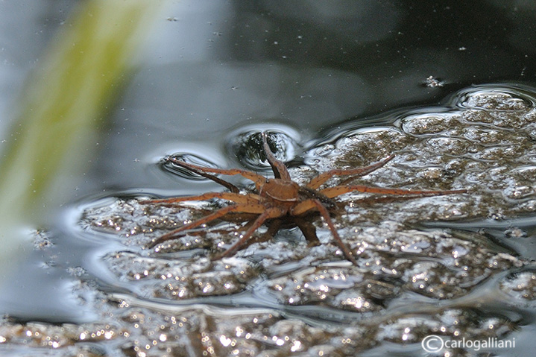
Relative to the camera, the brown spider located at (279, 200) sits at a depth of 171 millimeters.
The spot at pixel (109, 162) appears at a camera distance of 187 millimeters.
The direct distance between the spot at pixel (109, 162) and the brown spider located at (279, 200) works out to 38 millimeters.
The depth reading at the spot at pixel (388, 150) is 193 millimeters.
